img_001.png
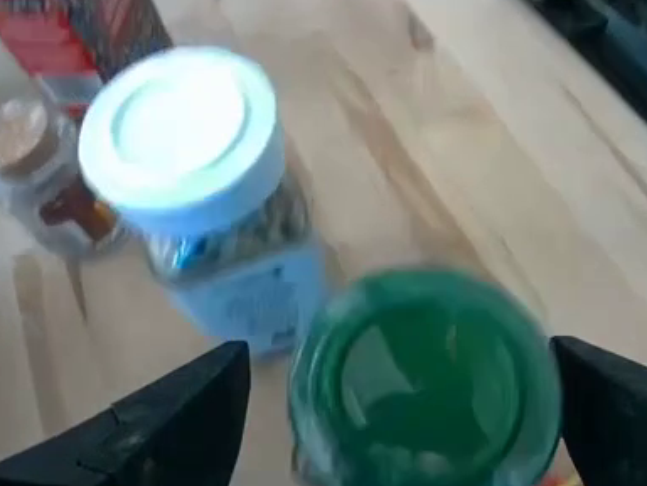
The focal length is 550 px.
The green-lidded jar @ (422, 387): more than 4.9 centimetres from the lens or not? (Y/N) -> Y.
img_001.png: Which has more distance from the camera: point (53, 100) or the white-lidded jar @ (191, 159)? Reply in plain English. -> Looks like point (53, 100).
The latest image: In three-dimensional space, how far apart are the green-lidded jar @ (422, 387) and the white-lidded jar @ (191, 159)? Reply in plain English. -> It's about 6.7 centimetres.
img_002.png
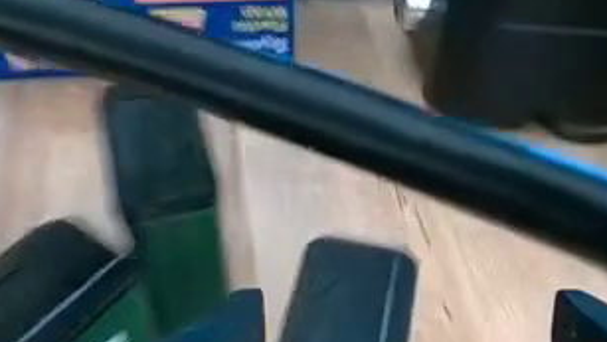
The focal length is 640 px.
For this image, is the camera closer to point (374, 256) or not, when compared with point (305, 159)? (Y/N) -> Y.
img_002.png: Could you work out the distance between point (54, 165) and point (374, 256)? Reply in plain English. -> Around 19.3 centimetres, point to point.
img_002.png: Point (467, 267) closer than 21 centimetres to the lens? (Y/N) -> N.
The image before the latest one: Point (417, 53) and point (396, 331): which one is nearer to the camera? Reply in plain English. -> That's point (396, 331).
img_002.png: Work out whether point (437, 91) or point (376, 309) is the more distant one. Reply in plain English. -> Point (437, 91) is the more distant one.
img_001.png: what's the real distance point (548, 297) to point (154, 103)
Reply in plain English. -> About 15.9 centimetres.
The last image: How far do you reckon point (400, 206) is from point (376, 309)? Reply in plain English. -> Straight line: 13.6 centimetres.
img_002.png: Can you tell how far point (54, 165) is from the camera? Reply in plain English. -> The depth is 30.7 centimetres.
